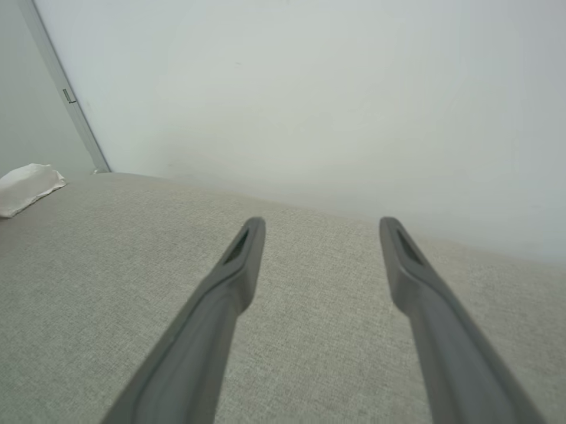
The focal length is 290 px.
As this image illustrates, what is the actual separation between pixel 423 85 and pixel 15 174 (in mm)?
660

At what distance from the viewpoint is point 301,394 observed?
186 mm

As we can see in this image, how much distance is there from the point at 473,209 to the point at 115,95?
0.810 meters

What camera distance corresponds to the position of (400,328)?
0.216m

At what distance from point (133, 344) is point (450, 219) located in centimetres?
45.6

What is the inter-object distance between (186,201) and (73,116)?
603 mm

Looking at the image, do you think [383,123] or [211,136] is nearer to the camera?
[383,123]

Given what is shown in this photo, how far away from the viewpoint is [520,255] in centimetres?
41.6

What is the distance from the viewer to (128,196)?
472mm

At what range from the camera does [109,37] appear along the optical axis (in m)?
0.635

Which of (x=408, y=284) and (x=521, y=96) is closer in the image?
(x=408, y=284)

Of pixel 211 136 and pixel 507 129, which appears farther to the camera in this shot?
pixel 211 136

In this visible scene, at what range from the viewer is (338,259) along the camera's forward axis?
0.294 meters

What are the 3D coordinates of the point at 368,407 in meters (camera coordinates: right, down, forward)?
(0.053, 0.122, 0.173)

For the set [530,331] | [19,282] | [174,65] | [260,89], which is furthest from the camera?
[174,65]

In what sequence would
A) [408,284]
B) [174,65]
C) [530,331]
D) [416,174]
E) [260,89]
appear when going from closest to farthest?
[408,284] < [530,331] < [416,174] < [260,89] < [174,65]

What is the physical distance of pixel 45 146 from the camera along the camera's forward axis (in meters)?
0.771

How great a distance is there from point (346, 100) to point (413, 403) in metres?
0.402

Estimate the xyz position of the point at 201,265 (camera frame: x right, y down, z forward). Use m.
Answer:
(-0.082, 0.054, 0.305)

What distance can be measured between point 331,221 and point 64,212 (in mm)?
383

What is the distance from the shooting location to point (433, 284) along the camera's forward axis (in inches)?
2.83

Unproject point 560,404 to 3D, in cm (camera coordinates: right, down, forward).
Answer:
(17.5, 12.3, 15.4)

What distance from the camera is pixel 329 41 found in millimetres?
412
